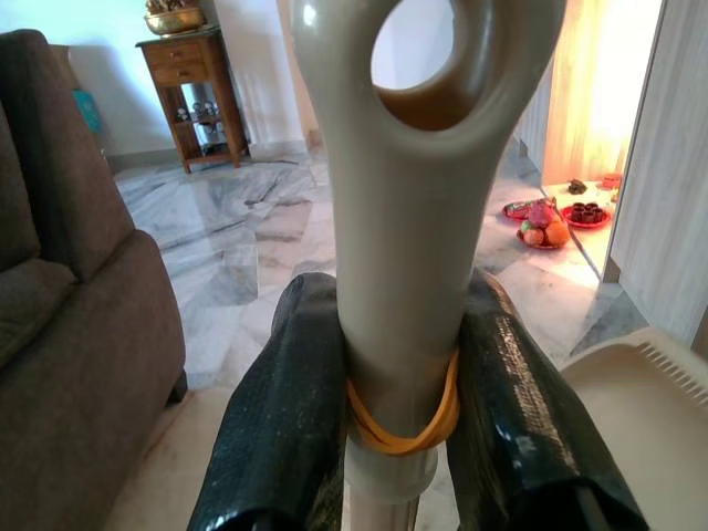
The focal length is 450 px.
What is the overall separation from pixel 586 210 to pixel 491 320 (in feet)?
5.245

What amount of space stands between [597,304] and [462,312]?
1.275m

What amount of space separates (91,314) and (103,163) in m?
0.297

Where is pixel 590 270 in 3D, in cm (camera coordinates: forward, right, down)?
(130.8, 67.5, 1.6)

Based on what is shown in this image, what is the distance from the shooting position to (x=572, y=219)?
1.480 m

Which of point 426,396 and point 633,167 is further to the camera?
point 633,167

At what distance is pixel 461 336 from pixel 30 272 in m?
0.893

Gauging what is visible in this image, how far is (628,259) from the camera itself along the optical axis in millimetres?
1115

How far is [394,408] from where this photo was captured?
75 millimetres

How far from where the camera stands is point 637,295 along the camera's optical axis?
1099mm

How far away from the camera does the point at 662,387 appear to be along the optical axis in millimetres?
432

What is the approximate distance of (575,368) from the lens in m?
0.459

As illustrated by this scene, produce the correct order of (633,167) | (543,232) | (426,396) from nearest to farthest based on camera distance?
(426,396)
(633,167)
(543,232)

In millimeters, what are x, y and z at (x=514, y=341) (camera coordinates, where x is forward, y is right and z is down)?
(68, 23, 11)

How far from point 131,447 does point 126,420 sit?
0.058 m

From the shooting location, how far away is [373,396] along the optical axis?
7.4cm

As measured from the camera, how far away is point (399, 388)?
73 mm

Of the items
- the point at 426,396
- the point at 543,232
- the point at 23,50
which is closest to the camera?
the point at 426,396

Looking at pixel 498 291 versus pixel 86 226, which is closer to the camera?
pixel 498 291

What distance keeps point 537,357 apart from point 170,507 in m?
1.006

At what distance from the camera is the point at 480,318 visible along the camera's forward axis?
2.85 inches

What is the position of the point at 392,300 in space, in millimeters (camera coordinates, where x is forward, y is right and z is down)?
(64, 5, 5)

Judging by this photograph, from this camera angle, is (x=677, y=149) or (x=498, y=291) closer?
(x=498, y=291)
